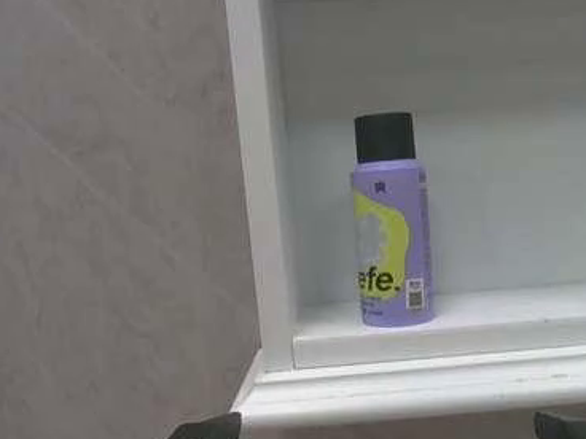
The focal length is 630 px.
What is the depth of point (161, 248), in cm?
43.2
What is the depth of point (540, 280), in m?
0.43
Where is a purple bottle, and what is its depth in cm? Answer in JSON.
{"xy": [387, 180], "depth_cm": 34.0}
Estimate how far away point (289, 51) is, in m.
0.40
